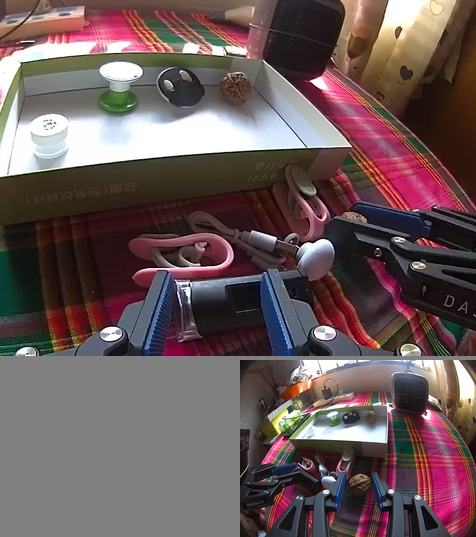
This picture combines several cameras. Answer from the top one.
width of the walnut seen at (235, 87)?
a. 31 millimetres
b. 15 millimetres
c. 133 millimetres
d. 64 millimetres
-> a.
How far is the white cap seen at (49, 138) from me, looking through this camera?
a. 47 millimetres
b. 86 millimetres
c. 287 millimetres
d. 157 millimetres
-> d.
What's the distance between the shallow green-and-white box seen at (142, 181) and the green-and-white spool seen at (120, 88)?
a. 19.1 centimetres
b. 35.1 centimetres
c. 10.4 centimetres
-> c.
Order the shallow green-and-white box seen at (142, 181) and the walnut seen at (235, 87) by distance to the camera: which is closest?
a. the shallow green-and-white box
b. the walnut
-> a.
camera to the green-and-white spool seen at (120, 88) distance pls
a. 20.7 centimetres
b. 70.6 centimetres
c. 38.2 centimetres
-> a.
